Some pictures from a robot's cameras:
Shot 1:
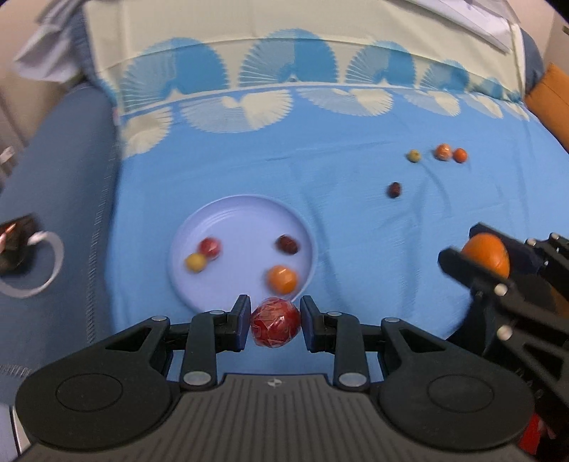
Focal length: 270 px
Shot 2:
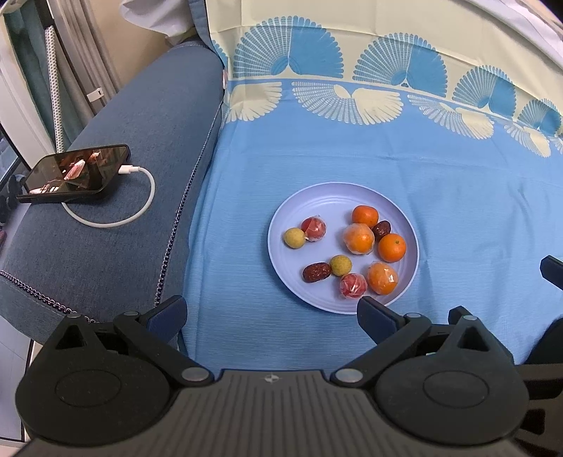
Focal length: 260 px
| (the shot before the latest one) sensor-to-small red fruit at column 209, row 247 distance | 0.352 meters |
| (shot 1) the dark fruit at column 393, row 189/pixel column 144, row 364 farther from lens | The dark fruit at column 393, row 189 |
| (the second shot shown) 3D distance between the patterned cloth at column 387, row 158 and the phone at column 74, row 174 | 0.491 meters |
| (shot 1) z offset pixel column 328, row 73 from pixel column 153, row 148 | 0.099 meters |
